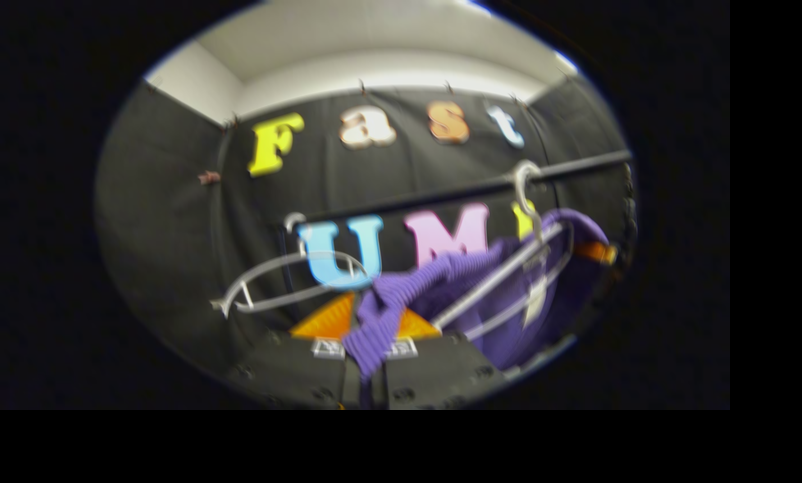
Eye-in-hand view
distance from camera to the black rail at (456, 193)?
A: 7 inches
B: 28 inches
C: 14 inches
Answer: A
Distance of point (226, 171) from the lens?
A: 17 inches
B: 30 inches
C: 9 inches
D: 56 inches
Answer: B
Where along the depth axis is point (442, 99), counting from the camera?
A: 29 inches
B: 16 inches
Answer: A
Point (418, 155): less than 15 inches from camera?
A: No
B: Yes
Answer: A
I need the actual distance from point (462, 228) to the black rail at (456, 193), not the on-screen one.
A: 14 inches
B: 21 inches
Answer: B
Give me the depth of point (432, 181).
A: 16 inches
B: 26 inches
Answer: B
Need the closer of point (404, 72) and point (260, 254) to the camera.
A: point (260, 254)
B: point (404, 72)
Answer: A
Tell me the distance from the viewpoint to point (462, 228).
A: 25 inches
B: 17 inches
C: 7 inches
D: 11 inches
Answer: A
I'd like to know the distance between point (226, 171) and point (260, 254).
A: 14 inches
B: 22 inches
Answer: B
